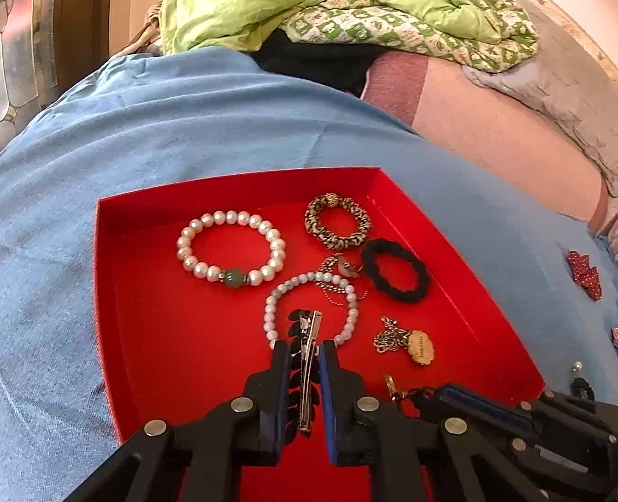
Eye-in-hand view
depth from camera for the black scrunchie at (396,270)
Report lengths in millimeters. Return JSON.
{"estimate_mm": 211}

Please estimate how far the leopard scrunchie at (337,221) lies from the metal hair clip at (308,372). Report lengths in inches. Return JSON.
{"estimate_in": 5.7}

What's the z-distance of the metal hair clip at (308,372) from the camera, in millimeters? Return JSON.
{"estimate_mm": 105}

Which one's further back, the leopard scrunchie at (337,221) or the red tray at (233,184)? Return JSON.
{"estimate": "leopard scrunchie"}

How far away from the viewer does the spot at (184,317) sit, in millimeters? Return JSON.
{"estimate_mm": 144}

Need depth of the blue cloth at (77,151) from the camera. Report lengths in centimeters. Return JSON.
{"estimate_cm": 20.2}

